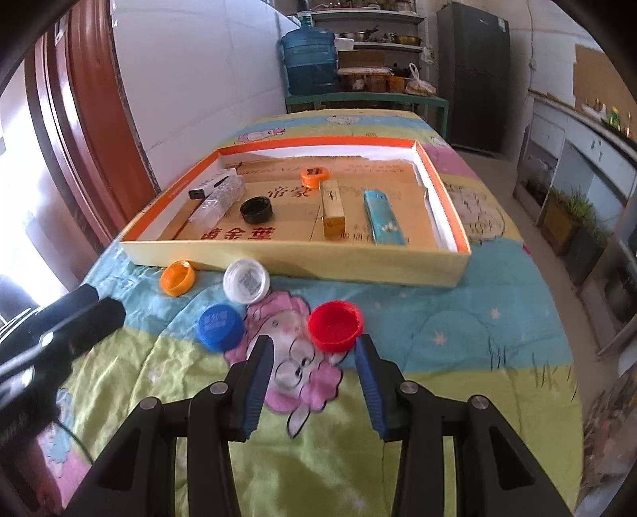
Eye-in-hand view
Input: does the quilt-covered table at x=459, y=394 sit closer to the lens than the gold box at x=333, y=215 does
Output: Yep
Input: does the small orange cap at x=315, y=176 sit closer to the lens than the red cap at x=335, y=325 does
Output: Nope
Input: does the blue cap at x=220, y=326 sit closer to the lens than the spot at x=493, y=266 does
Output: Yep
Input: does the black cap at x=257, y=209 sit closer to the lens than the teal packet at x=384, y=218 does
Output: Nope
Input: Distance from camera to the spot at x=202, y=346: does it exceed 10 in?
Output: Nope
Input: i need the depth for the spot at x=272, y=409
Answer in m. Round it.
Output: Roughly 0.11 m.
